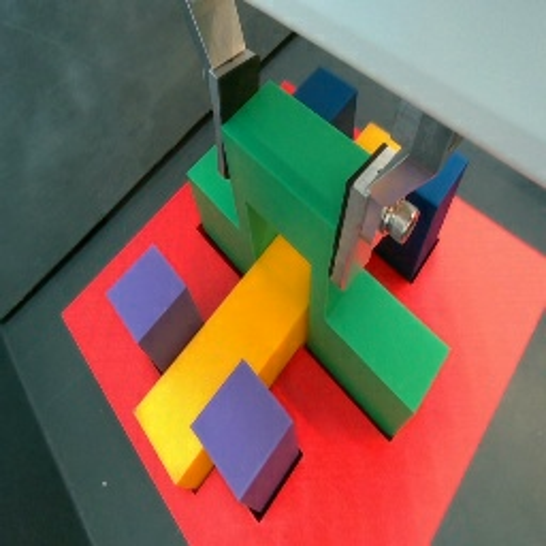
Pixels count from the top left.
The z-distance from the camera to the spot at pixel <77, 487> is 9.3 in.
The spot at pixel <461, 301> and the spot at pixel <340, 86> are 4.8 in apart.
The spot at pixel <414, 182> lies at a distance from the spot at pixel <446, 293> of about 4.9 in.
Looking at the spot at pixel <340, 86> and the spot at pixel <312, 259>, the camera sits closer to the spot at pixel <312, 259>.
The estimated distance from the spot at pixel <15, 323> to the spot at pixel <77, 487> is 5.4 in.
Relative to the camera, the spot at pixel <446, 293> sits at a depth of 7.9 in.
